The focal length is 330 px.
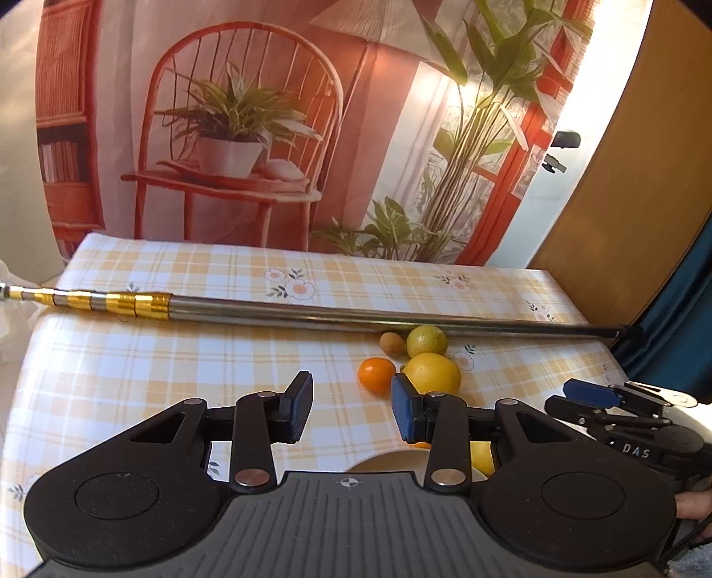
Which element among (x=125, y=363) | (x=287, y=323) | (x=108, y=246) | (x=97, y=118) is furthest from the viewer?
(x=97, y=118)

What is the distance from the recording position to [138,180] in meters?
0.603

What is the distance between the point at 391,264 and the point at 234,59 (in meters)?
0.483

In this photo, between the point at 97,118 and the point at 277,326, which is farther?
the point at 97,118

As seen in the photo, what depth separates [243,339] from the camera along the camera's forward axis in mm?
340

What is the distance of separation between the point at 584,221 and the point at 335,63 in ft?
2.026

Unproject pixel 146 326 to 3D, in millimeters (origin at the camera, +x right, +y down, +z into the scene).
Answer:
(-218, 28, 310)

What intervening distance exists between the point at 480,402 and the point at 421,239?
0.532 meters

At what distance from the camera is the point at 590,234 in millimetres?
592

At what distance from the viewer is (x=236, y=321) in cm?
34.0

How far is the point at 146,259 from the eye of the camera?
1.264 ft

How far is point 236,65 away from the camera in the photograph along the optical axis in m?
0.482

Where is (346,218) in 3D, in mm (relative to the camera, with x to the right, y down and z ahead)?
(-8, -194, 773)

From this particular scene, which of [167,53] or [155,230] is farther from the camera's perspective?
[155,230]

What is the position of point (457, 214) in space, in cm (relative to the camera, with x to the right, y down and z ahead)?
(26.5, -21.2, 77.2)

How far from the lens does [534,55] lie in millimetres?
489

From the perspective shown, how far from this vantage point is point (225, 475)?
234 millimetres

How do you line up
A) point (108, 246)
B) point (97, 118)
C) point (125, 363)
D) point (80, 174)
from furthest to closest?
point (80, 174) → point (97, 118) → point (108, 246) → point (125, 363)

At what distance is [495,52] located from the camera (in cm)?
49.4

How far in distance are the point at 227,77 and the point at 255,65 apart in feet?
0.189

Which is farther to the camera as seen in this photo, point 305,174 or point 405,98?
point 305,174

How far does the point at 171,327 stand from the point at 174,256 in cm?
13.2

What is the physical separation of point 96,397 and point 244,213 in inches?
21.87
